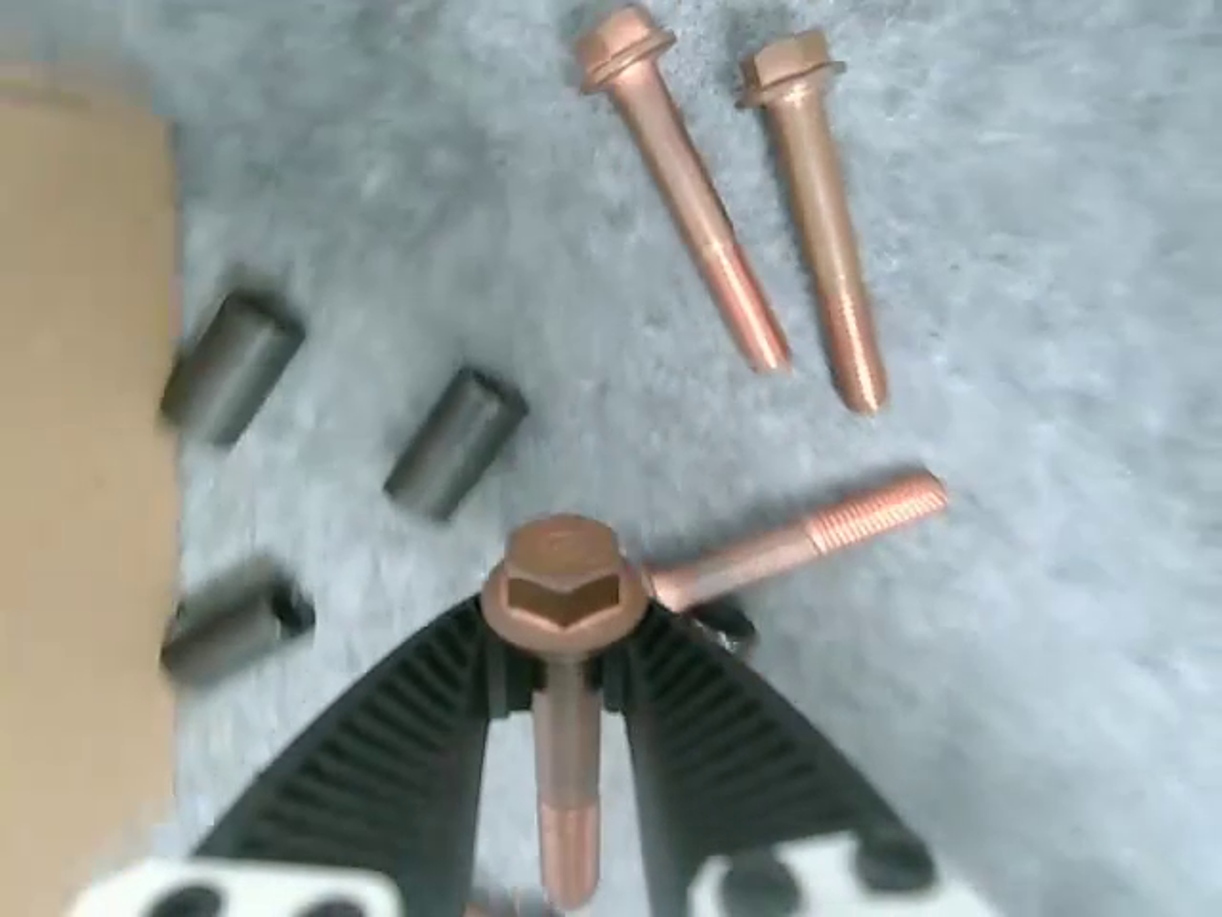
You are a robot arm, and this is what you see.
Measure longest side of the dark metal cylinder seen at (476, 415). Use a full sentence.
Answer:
The maximum extent of the dark metal cylinder seen at (476, 415) is roughly 0.036m.
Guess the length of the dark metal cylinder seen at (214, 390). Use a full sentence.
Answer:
The longest side of the dark metal cylinder seen at (214, 390) is approximately 0.036m.
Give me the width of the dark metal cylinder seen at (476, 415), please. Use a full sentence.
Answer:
The dark metal cylinder seen at (476, 415) is approximately 0.017m in width.
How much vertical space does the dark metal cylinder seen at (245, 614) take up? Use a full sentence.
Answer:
The dark metal cylinder seen at (245, 614) rises 0.015m from the table.
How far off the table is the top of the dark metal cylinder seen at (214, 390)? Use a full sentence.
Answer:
Measured up from the table, the highest point of the dark metal cylinder seen at (214, 390) is at 0.015m.
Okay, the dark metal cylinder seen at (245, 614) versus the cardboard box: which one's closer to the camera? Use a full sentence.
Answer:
From the camera's viewpoint, the closer of the dark metal cylinder seen at (245, 614) and the cardboard box is the cardboard box.
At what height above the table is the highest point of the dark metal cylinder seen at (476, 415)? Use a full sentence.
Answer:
The top of the dark metal cylinder seen at (476, 415) is 0.015m above the table.
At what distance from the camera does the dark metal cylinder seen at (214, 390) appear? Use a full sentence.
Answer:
From the lens, the dark metal cylinder seen at (214, 390) is about 0.188m away.
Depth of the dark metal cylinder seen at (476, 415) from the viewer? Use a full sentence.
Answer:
The estimated depth of the dark metal cylinder seen at (476, 415) from the camera is 0.183m.
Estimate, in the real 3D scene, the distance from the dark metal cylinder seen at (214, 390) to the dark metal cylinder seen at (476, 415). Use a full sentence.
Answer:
The distance separating the dark metal cylinder seen at (214, 390) and the dark metal cylinder seen at (476, 415) is roughly 0.058m.
